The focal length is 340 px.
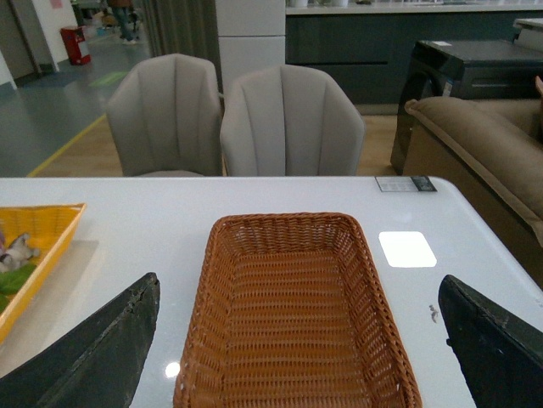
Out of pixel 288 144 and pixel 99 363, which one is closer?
pixel 99 363

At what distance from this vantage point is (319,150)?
107.1cm

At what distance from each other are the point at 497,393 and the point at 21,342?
0.573 m

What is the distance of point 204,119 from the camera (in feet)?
4.123

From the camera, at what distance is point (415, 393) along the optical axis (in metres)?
0.332

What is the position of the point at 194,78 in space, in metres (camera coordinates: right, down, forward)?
(-0.278, -0.469, 1.221)

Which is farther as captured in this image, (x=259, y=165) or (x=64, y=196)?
(x=259, y=165)

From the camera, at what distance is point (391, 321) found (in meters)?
0.404

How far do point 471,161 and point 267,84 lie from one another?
709 mm

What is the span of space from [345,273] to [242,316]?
0.176m

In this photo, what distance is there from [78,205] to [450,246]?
2.294 ft

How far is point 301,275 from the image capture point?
540 millimetres

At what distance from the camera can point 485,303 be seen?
8.4cm

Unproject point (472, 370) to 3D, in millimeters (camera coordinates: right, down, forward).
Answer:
(50, 41, 84)

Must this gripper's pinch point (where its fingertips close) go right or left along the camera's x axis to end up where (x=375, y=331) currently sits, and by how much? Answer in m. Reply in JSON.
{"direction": "right", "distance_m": 0.121}

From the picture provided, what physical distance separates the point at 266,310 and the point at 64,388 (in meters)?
0.442

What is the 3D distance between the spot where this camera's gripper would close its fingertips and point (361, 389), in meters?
0.361

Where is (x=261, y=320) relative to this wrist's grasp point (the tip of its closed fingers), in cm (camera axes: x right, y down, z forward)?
(-2.1, 13.5, 37.1)

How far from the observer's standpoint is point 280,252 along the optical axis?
58.8 centimetres

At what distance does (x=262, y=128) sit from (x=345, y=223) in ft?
1.952

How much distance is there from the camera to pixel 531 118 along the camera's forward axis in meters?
1.405

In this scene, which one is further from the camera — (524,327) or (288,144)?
(288,144)

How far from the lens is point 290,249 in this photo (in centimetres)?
58.7

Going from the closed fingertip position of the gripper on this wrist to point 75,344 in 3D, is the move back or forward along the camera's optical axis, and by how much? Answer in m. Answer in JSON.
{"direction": "back", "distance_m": 0.032}

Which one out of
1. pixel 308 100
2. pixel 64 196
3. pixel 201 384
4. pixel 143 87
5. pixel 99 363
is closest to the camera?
pixel 99 363

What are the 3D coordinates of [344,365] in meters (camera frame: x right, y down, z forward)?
(0.090, 0.195, 0.415)

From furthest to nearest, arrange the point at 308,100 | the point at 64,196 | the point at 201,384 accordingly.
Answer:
the point at 308,100 > the point at 64,196 > the point at 201,384
